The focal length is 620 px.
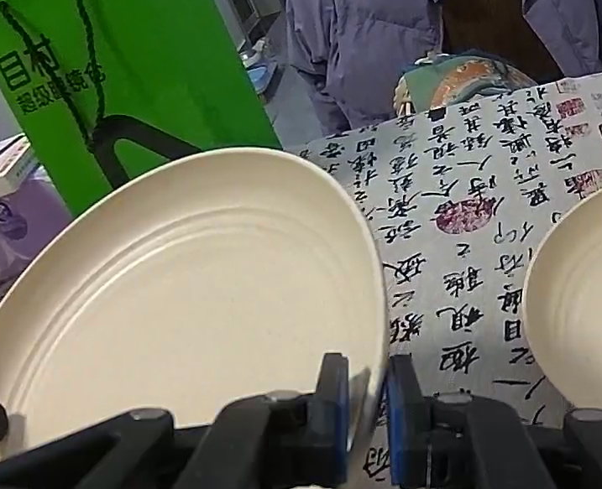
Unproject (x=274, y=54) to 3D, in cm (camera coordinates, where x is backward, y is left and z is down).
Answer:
(-324.6, 15.1, -101.7)

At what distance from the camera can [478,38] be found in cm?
101.9

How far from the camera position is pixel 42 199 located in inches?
22.53

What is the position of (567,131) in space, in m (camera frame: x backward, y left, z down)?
(-0.458, -0.211, -0.090)

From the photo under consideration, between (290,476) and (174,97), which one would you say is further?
(174,97)

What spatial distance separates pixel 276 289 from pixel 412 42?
925 millimetres

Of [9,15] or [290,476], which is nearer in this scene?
[290,476]

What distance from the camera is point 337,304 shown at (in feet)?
0.587

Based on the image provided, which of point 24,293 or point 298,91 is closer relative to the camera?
point 24,293

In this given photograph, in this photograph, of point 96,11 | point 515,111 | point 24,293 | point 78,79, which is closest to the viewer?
point 24,293

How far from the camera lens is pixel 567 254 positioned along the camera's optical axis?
0.336 m

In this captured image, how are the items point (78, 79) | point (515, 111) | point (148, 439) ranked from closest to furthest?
point (148, 439), point (78, 79), point (515, 111)

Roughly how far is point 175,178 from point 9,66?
317mm

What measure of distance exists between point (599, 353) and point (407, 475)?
242 mm

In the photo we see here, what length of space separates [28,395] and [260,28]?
377.3 centimetres

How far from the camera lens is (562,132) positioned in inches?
18.05

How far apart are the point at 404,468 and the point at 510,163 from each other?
40.0 cm

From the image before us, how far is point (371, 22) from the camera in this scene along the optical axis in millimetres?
1033

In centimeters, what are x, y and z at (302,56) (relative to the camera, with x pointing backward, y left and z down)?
(-114.0, 0.1, -35.3)

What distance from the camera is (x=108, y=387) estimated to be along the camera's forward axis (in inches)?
8.41

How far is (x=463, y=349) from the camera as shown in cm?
33.8

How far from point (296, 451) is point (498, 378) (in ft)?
0.799

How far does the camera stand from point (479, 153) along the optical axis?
0.480m
